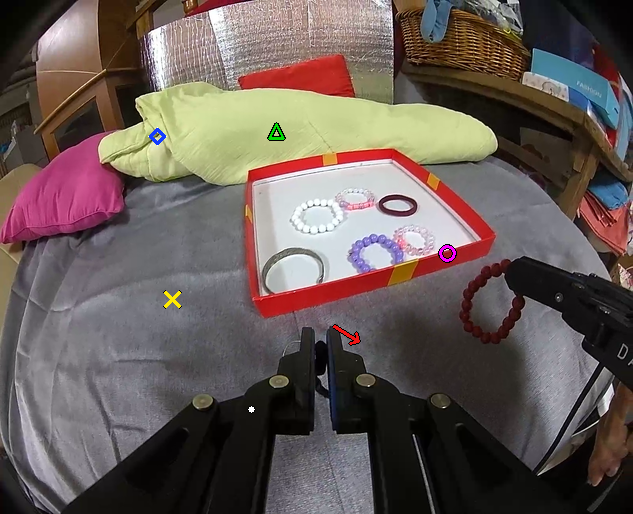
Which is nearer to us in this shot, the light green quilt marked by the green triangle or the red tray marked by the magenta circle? The red tray
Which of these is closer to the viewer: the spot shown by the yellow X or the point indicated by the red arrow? The point indicated by the red arrow
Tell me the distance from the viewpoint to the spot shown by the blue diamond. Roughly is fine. Around 13 in
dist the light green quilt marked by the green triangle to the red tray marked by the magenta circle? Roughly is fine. Around 13 in
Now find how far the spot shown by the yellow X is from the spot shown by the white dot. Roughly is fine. Around 9 in
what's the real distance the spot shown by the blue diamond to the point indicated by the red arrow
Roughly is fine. Around 19 in
